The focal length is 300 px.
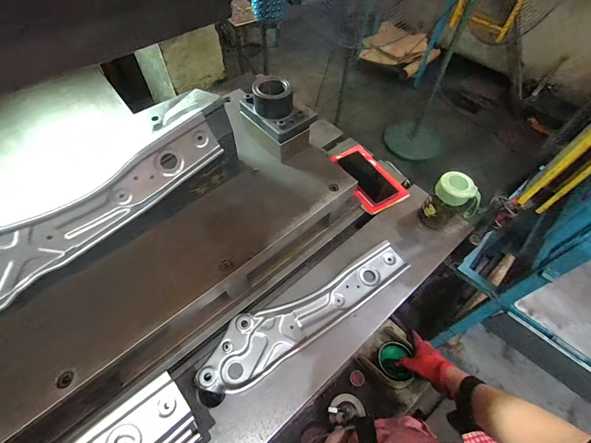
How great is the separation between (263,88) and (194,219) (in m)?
0.269

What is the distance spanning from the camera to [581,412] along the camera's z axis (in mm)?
1260

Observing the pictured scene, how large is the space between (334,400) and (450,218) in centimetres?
47.2

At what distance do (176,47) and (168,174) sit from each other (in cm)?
52.5

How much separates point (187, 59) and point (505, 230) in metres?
1.599

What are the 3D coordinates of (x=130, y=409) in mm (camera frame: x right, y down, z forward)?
(-216, 246, 390)

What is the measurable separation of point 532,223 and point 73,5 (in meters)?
1.424

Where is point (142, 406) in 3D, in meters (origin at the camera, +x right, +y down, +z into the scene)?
(-0.201, 0.243, 0.392)

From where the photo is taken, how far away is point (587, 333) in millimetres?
830

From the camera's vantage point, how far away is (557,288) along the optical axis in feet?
2.924

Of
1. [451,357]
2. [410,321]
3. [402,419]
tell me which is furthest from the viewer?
[410,321]

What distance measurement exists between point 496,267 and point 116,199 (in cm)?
180.5

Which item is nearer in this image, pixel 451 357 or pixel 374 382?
pixel 374 382

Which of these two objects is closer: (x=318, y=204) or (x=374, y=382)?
(x=318, y=204)

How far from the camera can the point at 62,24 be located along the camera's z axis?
0.242 metres

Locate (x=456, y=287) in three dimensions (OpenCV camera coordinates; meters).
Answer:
(0.786, 0.319, 1.452)

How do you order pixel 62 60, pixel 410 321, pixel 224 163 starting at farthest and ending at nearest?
pixel 410 321 > pixel 224 163 > pixel 62 60

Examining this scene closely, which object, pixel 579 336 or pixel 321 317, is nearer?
pixel 321 317

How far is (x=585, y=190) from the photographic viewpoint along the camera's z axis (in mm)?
920

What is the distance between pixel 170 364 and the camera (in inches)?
20.06

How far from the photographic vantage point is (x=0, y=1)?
8.49 inches

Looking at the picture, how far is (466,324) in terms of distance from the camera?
1.202 metres

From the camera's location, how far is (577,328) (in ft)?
2.752
